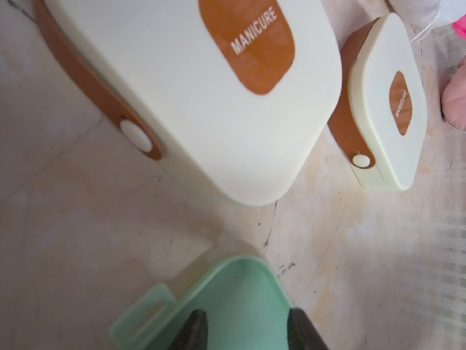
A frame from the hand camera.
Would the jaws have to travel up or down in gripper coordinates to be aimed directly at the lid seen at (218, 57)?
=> Shift up.
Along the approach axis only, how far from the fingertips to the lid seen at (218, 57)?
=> 24 mm ahead.
